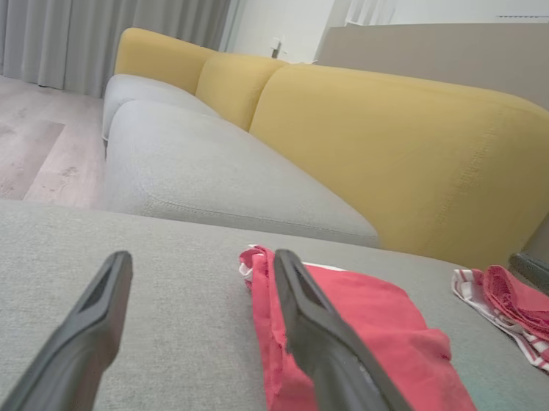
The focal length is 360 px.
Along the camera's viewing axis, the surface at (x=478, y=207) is 0.80 meters out.
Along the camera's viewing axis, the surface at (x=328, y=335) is 0.07 meters out.
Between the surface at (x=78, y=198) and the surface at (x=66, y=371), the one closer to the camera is the surface at (x=66, y=371).
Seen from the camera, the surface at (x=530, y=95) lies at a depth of 1.02 meters.
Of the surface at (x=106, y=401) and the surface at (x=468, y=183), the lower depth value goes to the surface at (x=106, y=401).
